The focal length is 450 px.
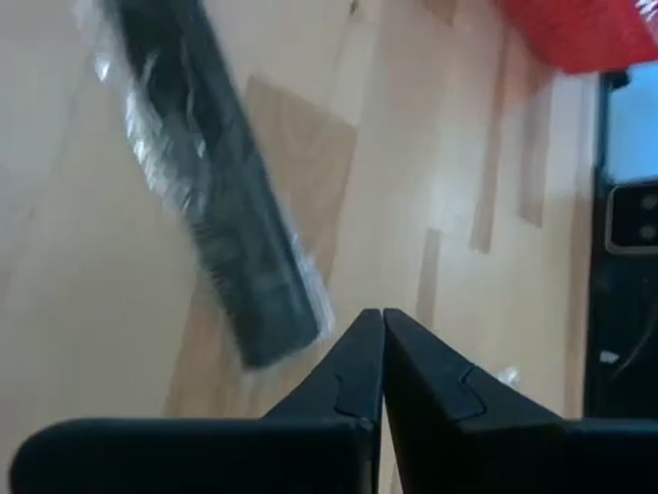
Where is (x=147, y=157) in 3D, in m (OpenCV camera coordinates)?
(-0.051, -0.025, 0.128)

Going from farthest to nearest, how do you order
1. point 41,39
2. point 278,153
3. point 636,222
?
1. point 636,222
2. point 278,153
3. point 41,39

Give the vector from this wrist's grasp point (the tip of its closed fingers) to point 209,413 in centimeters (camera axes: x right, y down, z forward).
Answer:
(-5.0, 2.9, 2.2)

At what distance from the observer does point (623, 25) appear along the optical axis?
8.32 inches

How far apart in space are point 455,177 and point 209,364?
135 mm

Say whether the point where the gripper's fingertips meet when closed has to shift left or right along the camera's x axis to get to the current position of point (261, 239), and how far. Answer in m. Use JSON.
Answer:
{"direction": "left", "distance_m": 0.036}

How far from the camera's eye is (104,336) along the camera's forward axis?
0.386 feet

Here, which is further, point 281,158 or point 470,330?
point 470,330

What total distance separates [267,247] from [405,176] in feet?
0.235

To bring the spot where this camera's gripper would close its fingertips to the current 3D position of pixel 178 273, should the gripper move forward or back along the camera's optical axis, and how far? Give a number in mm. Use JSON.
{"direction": "forward", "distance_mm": 21}

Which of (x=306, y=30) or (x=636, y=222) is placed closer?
(x=306, y=30)

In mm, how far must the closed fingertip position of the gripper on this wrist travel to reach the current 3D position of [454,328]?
95

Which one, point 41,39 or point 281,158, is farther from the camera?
point 281,158

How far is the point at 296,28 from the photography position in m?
0.160

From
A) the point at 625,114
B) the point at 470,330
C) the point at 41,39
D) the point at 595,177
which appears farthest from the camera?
the point at 625,114

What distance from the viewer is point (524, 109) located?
0.240 m

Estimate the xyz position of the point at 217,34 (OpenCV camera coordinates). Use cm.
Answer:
(-3.5, -6.8, 14.3)

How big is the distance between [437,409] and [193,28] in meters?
0.130

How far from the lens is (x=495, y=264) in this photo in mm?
214

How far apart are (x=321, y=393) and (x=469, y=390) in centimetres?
2.2

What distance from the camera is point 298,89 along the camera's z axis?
0.158 meters

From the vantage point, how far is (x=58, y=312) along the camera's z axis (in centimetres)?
11.2

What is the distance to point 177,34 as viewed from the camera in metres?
0.134

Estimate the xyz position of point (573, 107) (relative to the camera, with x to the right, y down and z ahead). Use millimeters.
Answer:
(154, -88, 273)

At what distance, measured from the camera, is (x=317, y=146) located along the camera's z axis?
161 mm

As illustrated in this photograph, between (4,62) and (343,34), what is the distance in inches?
4.37

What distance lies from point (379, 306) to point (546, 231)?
128mm
